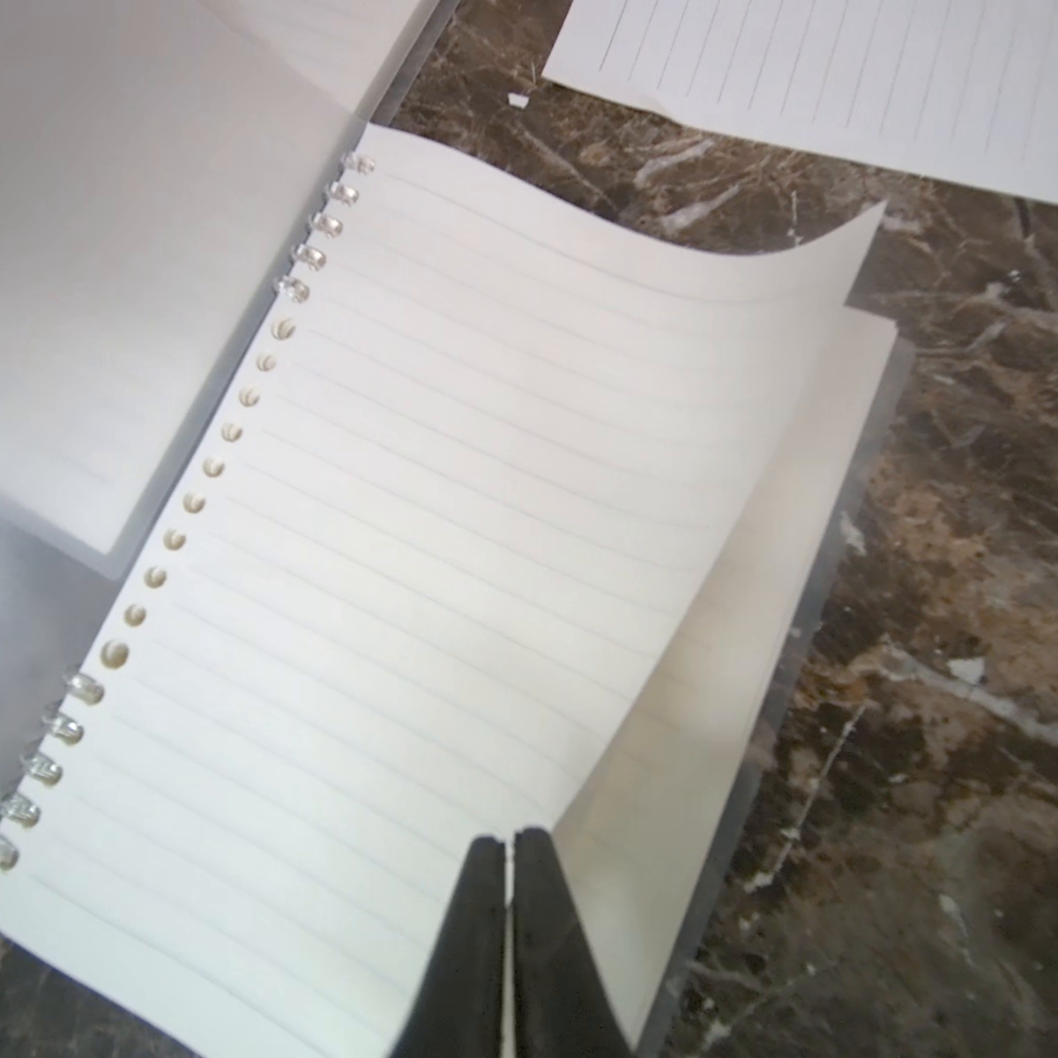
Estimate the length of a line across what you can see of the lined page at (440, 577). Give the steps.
Physical size ~ 12.7 cm
Opposite edges: (199, 447), (642, 686)
Size in the image = sqrt((642 - 199)**2 + (686 - 447)**2) = 503 px
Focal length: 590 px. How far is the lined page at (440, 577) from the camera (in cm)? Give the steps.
Depth = focal length * physical size / size in the image = 590 * 12.7 / 503 = 14.9 cm
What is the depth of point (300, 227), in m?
0.168
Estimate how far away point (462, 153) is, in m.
0.171
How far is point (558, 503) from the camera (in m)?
0.145
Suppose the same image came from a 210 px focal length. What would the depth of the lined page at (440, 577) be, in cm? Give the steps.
Depth = focal length * physical size / size in the image = 210 * 12.7 / 503 = 5.3 cm
